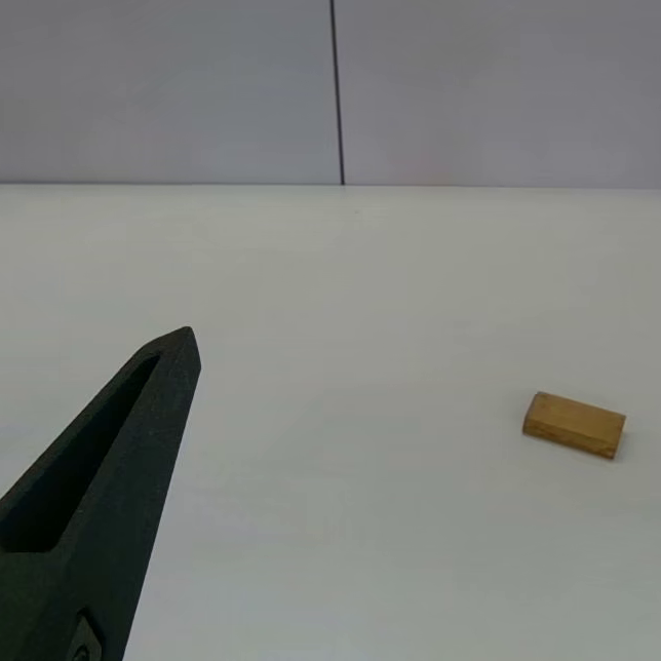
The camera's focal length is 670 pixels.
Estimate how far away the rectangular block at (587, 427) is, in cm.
40.3
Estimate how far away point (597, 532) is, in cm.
36.7
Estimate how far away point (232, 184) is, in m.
0.721
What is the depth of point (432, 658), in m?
0.313
